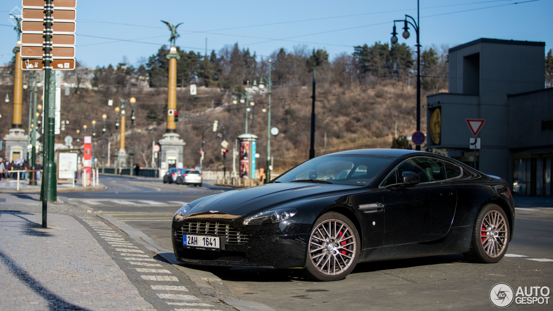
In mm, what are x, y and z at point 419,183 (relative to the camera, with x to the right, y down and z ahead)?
(1712, 332, 6766)

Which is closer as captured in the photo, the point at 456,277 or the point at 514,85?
the point at 456,277

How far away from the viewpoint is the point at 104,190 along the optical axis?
1297 inches

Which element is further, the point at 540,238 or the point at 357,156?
the point at 540,238

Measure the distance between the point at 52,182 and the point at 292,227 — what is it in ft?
48.6

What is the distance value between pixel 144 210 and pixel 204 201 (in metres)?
11.0

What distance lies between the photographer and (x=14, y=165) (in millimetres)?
50812

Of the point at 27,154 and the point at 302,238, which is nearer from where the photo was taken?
the point at 302,238

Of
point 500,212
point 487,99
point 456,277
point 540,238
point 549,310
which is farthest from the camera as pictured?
point 487,99

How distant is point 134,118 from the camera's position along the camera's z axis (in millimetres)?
69000

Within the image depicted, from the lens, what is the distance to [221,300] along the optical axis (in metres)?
4.84

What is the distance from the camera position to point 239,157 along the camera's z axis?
46031 mm

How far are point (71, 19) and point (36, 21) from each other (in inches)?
28.3

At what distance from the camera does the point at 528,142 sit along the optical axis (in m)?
31.6

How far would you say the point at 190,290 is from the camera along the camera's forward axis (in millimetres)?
5125

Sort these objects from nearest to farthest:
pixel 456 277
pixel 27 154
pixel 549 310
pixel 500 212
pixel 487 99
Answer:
pixel 549 310 < pixel 456 277 < pixel 500 212 < pixel 487 99 < pixel 27 154

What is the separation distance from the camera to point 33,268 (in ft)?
19.0

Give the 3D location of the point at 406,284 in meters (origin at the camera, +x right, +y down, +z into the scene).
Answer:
(1.36, 1.35, 5.88)

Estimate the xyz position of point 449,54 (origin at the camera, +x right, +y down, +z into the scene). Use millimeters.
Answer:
(11081, -6490, 36219)

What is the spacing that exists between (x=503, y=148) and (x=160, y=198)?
20536 millimetres

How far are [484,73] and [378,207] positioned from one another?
1136 inches

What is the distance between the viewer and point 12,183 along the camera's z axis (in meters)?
37.5

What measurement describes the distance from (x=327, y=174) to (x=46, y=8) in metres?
7.79
